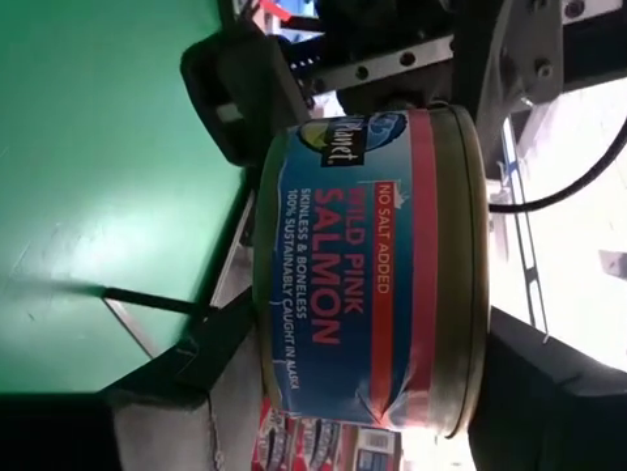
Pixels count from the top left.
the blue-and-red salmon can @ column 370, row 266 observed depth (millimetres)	81
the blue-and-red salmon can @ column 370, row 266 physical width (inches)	1.7
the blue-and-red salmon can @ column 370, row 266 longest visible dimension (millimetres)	67
